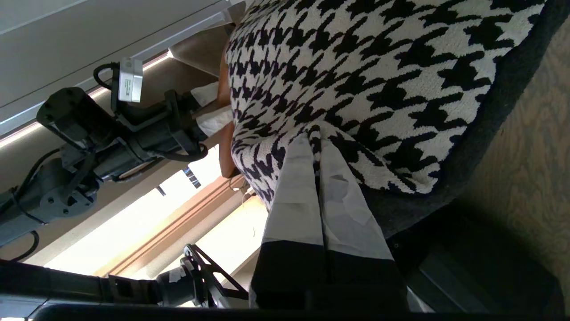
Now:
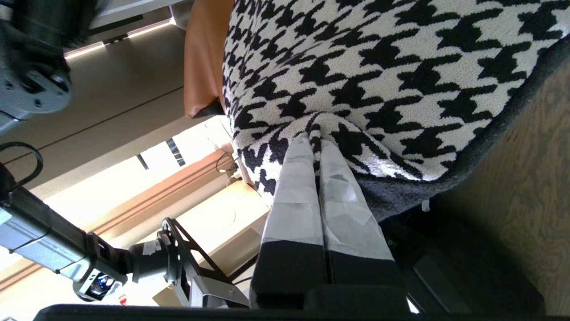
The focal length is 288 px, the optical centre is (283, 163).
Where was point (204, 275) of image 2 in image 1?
[229, 296]
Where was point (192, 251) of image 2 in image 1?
[215, 274]
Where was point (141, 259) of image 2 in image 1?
[168, 287]
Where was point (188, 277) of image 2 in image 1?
[214, 298]
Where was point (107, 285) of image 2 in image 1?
hidden
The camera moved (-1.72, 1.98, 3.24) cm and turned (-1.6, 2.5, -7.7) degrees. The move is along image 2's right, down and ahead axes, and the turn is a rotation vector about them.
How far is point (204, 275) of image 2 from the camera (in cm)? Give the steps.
In image 1: (229, 296)
Lens distortion: small
With the camera's turn undone = (229, 296) rotated by (1.6, -2.5, 7.7) degrees = (200, 279)
Parallax in x = 200 - 204 = -4 px, too small to triangulate
Estimated depth ≈ 55.1 cm
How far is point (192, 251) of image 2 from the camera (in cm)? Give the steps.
In image 1: (215, 274)
Lens distortion: small
With the camera's turn undone = (215, 274) rotated by (1.6, -2.5, 7.7) degrees = (189, 255)
Parallax in y = 255 - 251 = 4 px, too small to triangulate
Estimated depth ≈ 62.6 cm
